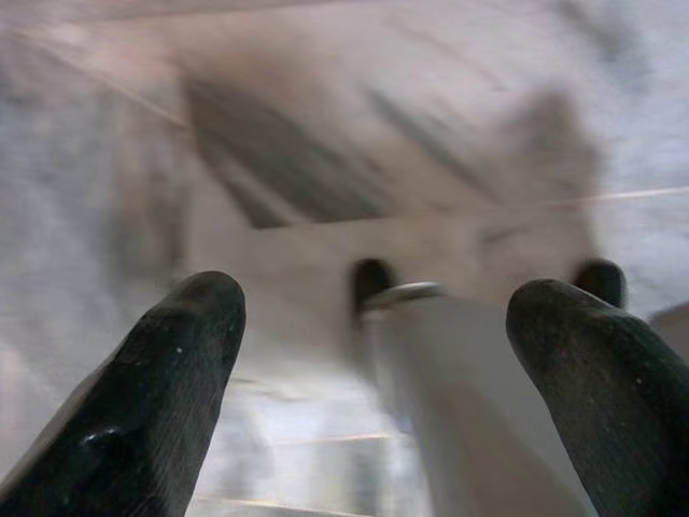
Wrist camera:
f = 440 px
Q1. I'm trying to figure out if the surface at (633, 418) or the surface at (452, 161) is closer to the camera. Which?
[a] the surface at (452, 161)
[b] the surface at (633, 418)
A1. [b]

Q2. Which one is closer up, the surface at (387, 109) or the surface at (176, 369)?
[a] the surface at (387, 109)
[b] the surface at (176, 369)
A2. [b]

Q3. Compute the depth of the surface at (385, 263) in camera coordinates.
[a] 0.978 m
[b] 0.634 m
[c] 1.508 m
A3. [b]

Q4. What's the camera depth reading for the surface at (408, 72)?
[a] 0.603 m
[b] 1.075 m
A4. [a]

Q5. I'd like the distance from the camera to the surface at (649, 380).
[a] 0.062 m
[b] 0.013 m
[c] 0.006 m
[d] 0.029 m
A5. [a]

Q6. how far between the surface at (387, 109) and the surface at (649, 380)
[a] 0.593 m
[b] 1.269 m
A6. [a]

